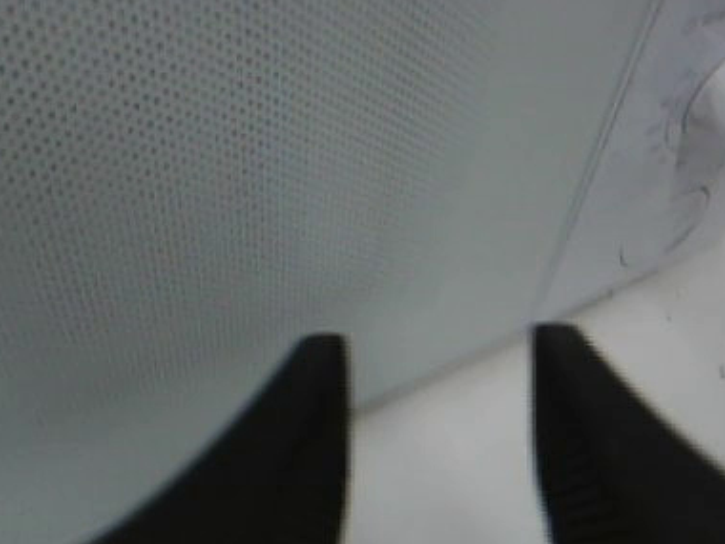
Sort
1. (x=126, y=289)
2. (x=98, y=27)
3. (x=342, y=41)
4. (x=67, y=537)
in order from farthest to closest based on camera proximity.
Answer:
(x=67, y=537) → (x=126, y=289) → (x=342, y=41) → (x=98, y=27)

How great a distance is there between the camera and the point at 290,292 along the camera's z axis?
224 millimetres

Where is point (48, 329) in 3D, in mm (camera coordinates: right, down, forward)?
(-60, 11, 191)

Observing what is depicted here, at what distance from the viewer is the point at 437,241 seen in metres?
0.24

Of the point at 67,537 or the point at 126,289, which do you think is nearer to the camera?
the point at 126,289

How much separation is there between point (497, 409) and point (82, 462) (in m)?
0.13

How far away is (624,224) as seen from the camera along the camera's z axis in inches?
11.23

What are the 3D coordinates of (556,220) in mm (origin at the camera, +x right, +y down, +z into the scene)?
(55, -14, 263)

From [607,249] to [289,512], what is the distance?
231 millimetres

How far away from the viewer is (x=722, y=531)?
0.241 ft

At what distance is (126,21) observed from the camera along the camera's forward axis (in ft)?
0.48

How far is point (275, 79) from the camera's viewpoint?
16.8 centimetres

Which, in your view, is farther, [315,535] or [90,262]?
[90,262]

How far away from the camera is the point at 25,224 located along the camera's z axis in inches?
6.57

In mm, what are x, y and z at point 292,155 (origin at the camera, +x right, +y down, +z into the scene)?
(-14, -23, 187)

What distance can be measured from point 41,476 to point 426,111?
12.2cm

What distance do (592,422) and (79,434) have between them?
159mm

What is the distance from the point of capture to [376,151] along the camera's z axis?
0.20m

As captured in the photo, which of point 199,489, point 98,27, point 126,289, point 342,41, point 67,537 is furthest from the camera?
point 67,537

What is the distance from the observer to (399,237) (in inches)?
9.00

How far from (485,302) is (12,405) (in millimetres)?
134

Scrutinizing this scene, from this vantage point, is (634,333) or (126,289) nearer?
(126,289)

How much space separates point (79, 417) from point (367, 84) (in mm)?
100
